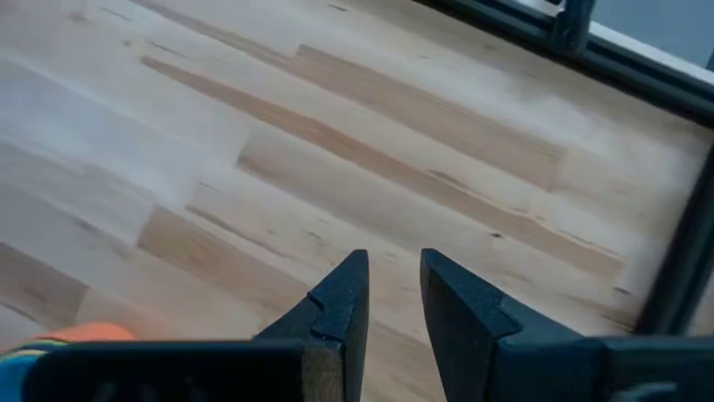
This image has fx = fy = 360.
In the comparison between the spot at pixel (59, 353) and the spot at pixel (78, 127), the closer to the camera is the spot at pixel (59, 353).
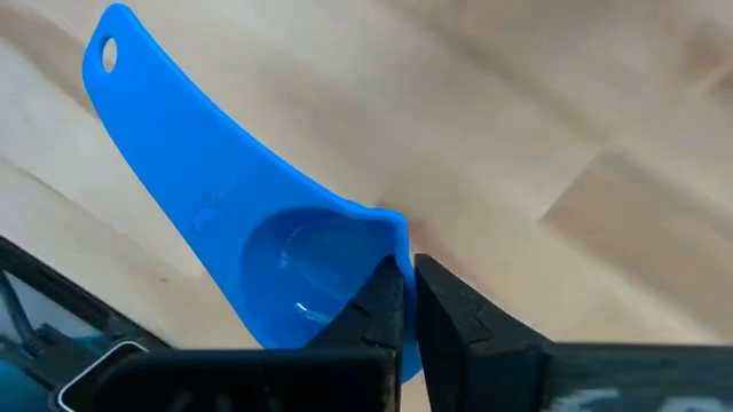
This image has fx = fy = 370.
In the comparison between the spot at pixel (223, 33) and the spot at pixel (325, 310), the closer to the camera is the spot at pixel (325, 310).
